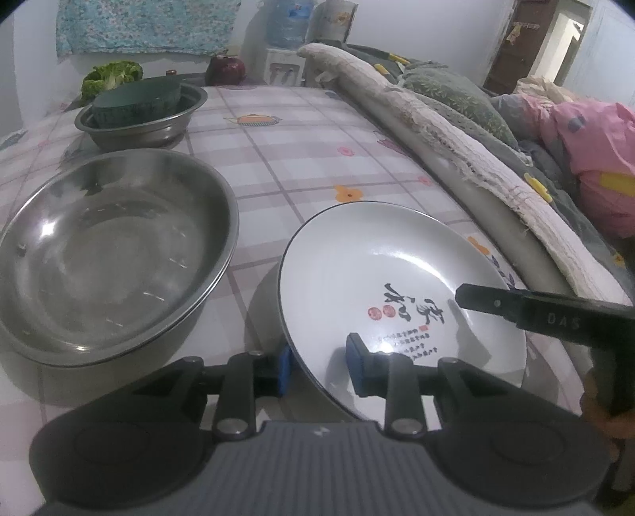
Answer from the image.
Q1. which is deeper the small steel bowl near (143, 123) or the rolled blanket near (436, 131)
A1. rolled blanket

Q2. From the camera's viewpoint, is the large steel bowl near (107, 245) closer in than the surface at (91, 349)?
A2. Nope

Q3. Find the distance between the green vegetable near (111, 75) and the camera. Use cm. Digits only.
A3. 42.8

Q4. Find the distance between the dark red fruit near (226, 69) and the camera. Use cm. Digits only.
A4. 52.7

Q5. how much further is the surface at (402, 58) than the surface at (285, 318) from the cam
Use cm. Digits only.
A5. 65.9

